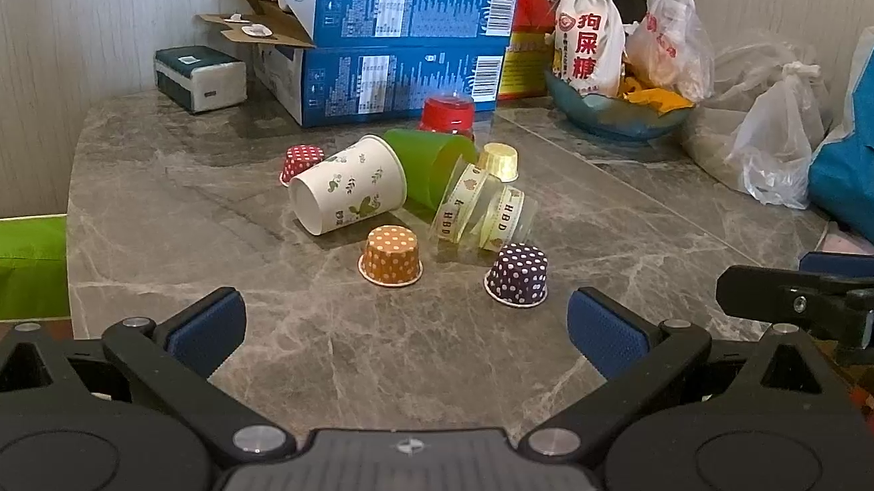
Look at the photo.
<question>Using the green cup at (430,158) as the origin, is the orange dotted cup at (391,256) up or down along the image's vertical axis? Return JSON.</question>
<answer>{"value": "down"}</answer>
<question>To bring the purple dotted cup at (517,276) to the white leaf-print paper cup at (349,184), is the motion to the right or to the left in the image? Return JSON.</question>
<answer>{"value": "left"}</answer>
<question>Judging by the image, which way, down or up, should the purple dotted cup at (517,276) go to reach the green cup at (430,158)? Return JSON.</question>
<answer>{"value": "up"}</answer>
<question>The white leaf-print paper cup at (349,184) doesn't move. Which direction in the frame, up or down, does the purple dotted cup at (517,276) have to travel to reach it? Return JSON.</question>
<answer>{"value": "up"}</answer>
